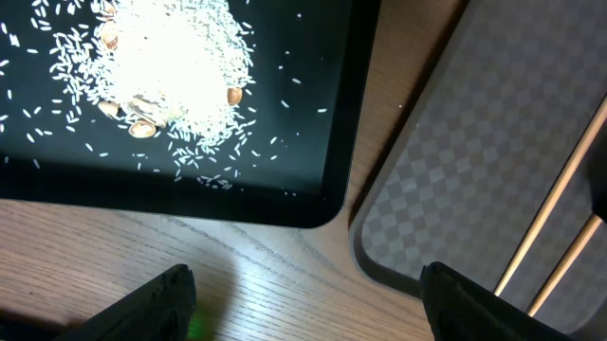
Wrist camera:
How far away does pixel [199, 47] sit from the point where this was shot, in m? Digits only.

0.217

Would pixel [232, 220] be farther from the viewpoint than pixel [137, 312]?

Yes

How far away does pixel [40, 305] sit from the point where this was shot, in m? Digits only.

0.255

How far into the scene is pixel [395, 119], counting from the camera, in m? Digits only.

0.249

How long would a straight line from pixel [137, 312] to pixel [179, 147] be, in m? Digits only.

0.185

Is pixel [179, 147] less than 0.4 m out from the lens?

Yes

